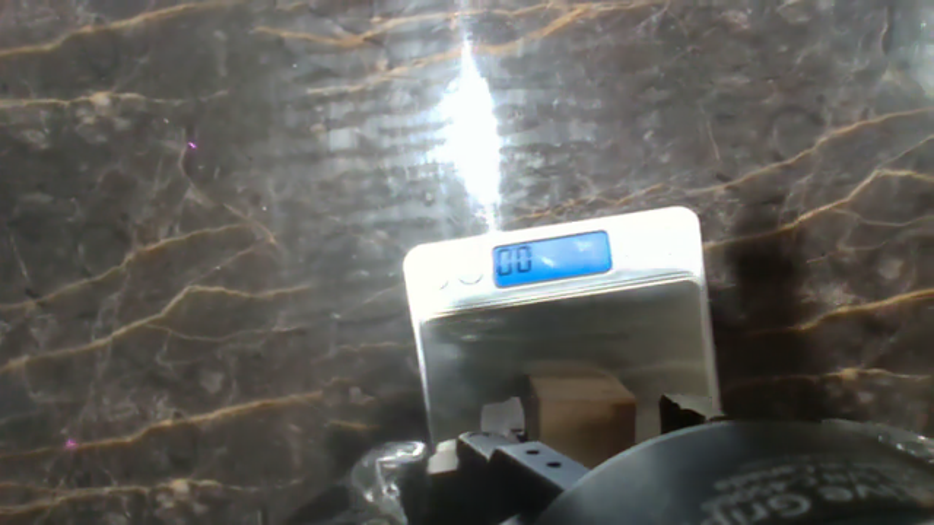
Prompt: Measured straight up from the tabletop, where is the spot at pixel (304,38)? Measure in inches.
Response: ~0.0 inches

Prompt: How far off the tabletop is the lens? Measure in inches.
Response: ~9.6 inches

